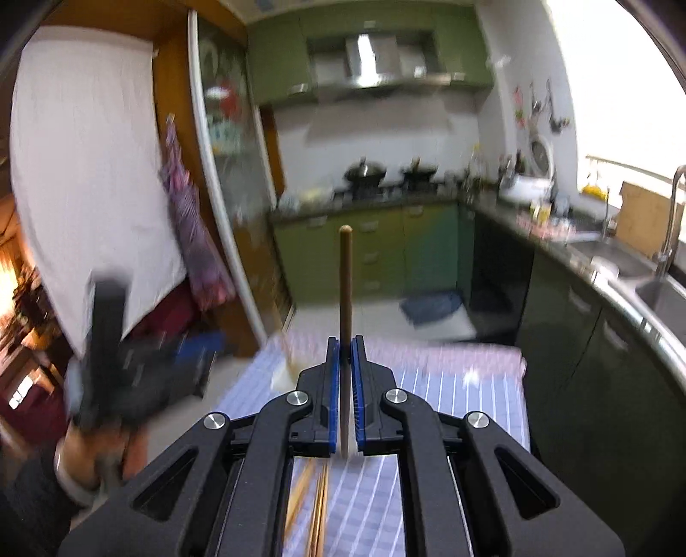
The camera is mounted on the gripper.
[INFO] range to the loose chopsticks @ <317, 501>: 29 cm.
[INFO] depth margin pixel <386, 147> over pixel <540, 200>: 85 cm.
[INFO] pixel <551, 156> ↔ pixel <540, 200> distance: 29 cm.
[INFO] camera-to-pixel <397, 191> distance: 179 cm.
